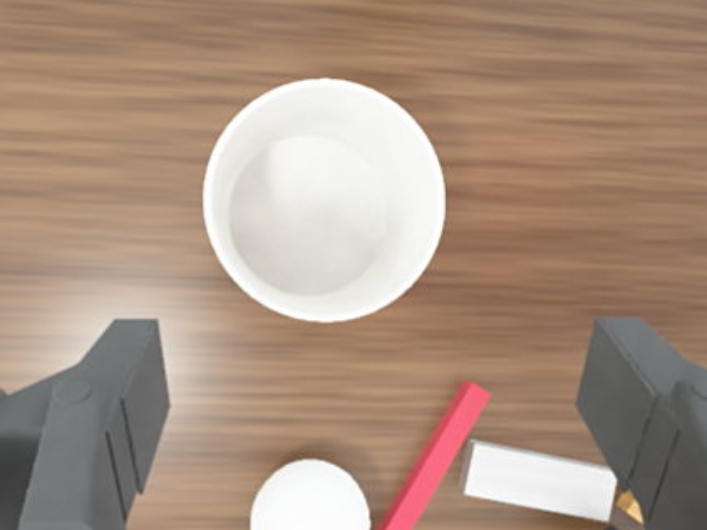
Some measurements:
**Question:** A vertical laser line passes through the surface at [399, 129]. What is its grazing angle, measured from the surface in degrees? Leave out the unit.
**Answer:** 1

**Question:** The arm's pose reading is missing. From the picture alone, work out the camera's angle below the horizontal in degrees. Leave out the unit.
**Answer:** 81

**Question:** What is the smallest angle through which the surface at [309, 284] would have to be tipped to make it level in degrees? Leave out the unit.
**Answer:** 0

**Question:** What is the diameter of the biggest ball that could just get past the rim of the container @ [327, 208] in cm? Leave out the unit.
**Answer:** 7

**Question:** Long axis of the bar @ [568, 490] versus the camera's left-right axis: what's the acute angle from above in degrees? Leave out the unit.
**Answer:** 13

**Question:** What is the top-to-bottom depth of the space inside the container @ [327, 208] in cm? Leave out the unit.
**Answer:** 6

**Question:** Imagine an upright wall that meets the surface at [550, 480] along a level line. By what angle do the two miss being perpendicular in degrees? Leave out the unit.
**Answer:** 0

